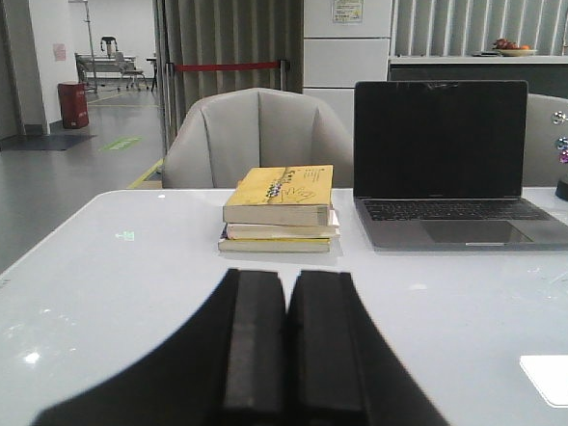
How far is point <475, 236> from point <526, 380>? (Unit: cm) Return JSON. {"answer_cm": 29.8}
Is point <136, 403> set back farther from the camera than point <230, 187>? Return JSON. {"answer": false}
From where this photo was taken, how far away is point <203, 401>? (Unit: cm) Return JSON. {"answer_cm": 7.0}
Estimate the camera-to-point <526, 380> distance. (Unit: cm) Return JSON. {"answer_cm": 40.4}
